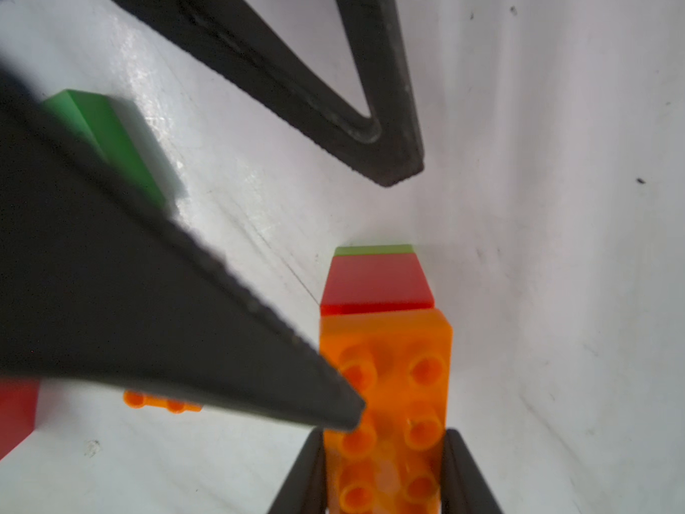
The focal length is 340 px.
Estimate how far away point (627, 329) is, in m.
0.154
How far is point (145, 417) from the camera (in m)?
0.157
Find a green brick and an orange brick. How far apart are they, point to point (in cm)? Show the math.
Green brick: at (381, 249), depth ≈ 13.6 cm
Orange brick: at (388, 350), depth ≈ 7.7 cm
Gap in the image plane ≈ 2.4 cm
Depth gap = 13.6 - 7.7 = 5.9 cm
Distance = √(gap in the image plane² + depth gap²) = √(2.4² + 5.9²) = 6.4 cm
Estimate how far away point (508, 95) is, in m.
0.122
